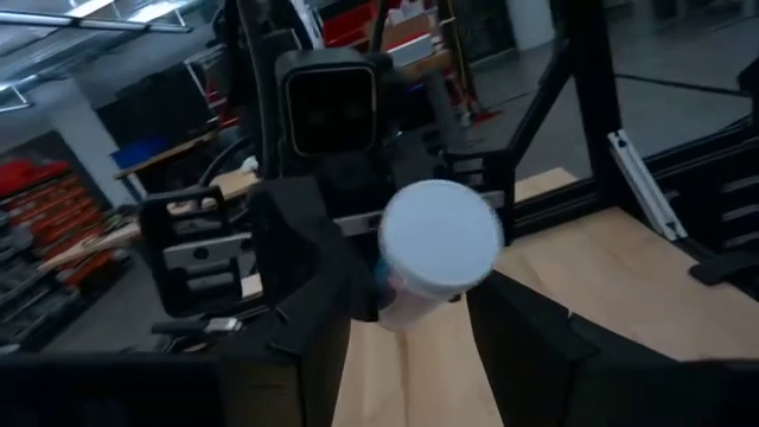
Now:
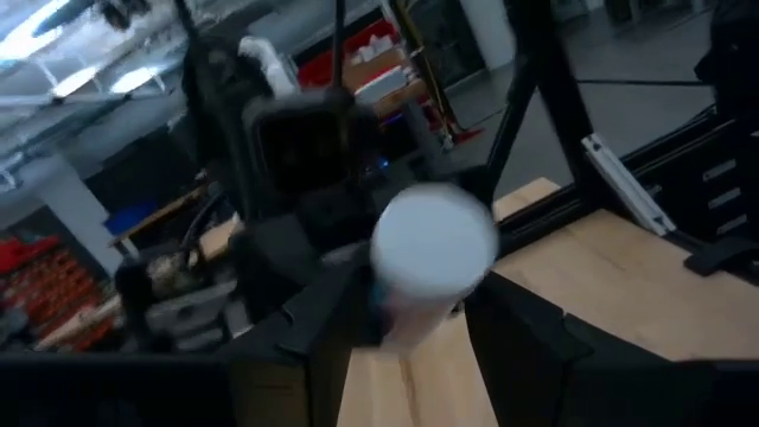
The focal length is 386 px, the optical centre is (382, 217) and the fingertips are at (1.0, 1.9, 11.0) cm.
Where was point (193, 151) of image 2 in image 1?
[224, 94]
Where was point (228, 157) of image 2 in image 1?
[257, 106]
